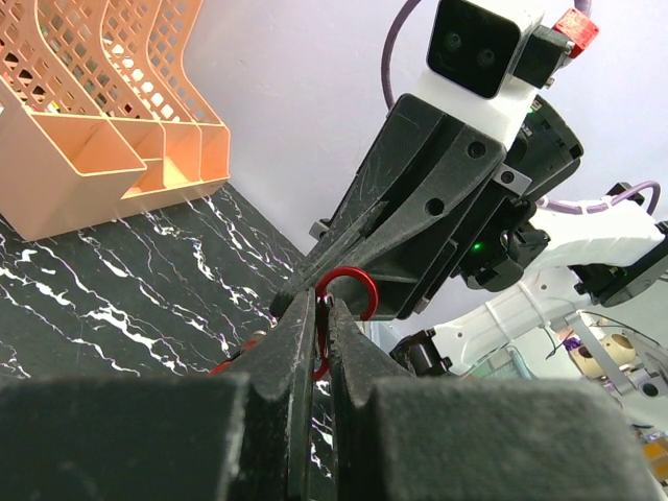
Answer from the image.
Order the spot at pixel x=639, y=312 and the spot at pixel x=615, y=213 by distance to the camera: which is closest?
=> the spot at pixel x=615, y=213
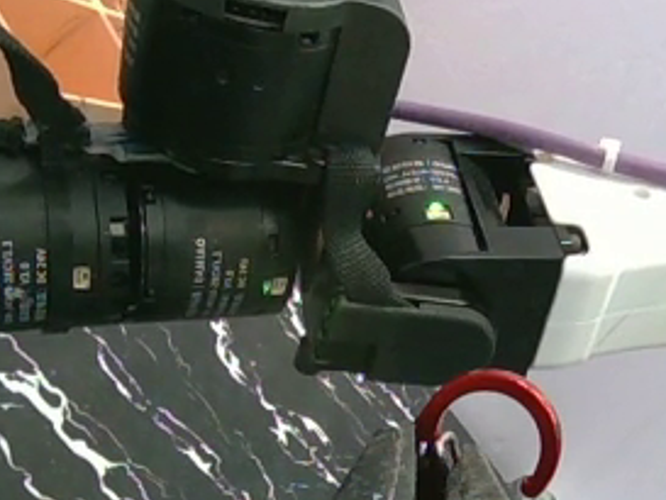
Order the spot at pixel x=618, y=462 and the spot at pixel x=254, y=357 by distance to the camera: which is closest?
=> the spot at pixel x=254, y=357
